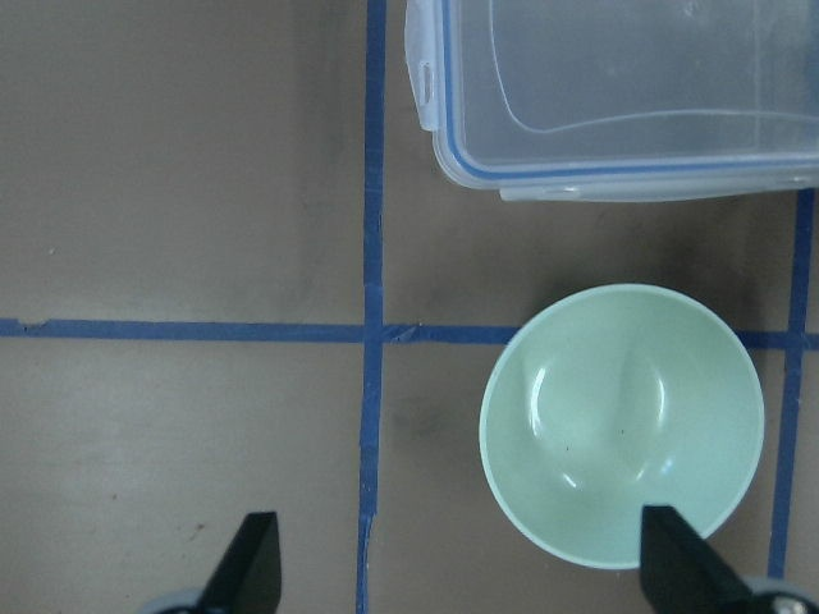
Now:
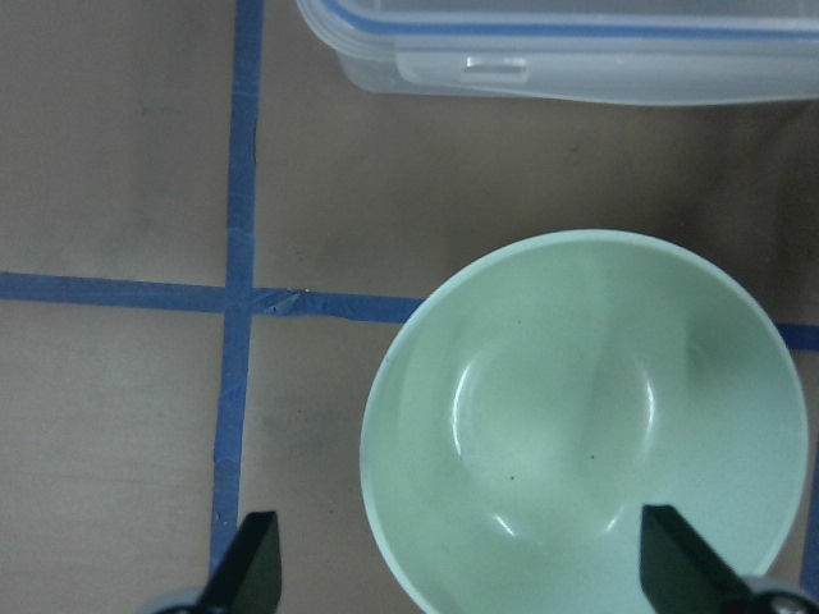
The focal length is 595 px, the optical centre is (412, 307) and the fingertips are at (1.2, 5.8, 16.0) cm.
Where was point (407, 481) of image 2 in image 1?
[503, 453]
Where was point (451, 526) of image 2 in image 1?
[529, 481]
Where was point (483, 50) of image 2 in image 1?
[553, 184]
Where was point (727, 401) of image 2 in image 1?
[713, 389]
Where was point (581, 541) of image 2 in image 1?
[618, 489]
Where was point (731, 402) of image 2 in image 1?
[715, 390]
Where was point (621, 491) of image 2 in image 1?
[644, 453]
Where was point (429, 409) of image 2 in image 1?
[512, 406]
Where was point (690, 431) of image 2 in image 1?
[689, 410]
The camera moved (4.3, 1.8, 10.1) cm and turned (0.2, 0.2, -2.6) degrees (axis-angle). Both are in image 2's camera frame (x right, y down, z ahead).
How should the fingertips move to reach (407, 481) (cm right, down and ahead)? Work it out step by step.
Same point in image 1: (503, 453)
Lens distortion: small
With the camera's turn undone = (503, 453) rotated by (-0.2, -0.2, 2.6) degrees = (494, 459)
Parallax in x = 494 − 407 = 87 px
Pixels from centre = 494 − 412 = 82 px
Depth = (focal length × move right − pixels from centre × move ahead) ÷ parallax = (595 × 4.3 − 82 × 10.1) ÷ 87 = (2558.5 − 828.2) ÷ 87 = 1730.3 ÷ 87 = 19.9 cm
Right of the camera = (x − centre x) × depth ÷ focal length = (407 − 412) × 19.9 ÷ 595 = -0.2 cm
Down from the camera = (y − centre y) × depth ÷ focal length = (481 − 307) × 19.9 ÷ 595 = 5.8 cm
Offset = (right, down, depth) − fingertips = (-0.2, 5.8, 19.9) − (1.2, 5.8, 16.0) = (-1.4, 0.0, 3.9) cm
If I closed now, would that point be between the fingertips? no
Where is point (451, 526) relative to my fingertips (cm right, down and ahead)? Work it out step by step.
Same point in image 1: (529, 481)
Lens distortion: small
With the camera's turn undone = (529, 481) rotated by (-0.2, -0.2, 2.6) degrees = (519, 488)
Parallax in x = 519 − 451 = 68 px
Pixels from centre = 519 − 412 = 107 px
Depth = (focal length × move right − pixels from centre × move ahead) ÷ parallax = (595 × 4.3 − 107 × 10.1) ÷ 68 = (2558.5 − 1080.7) ÷ 68 = 1477.8 ÷ 68 = 21.7 cm
Right of the camera = (x − centre x) × depth ÷ focal length = (451 − 412) × 21.7 ÷ 595 = 1.4 cm
Down from the camera = (y − centre y) × depth ÷ focal length = (526 − 307) × 21.7 ÷ 595 = 8.0 cm
Offset = (right, down, depth) − fingertips = (1.4, 8.0, 21.7) − (1.2, 5.8, 16.0) = (0.2, 2.2, 5.7) cm
If I closed now, would that point be between the fingertips? no
